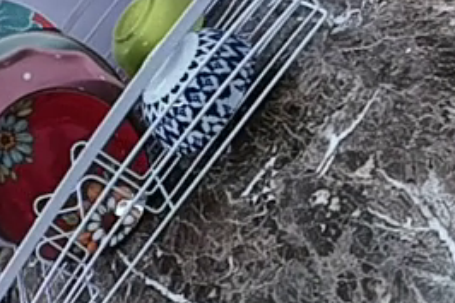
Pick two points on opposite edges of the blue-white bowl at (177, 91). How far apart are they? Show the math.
True size ≈ 10.0 cm
Opposite edges: (159, 140), (237, 38)
Size in the image = √((237 - 159)² + (140 - 38)²) = 128 px
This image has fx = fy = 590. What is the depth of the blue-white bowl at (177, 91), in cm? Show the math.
Distance = focal length · true size / size in the image = 590 · 10.0 / 128 = 46.1 cm
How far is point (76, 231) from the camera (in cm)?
46.8
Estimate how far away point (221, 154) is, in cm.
47.9
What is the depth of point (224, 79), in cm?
44.1
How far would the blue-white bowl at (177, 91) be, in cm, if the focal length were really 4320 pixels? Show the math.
Distance = focal length · true size / size in the image = 4320 · 10.0 / 128 = 337.5 cm
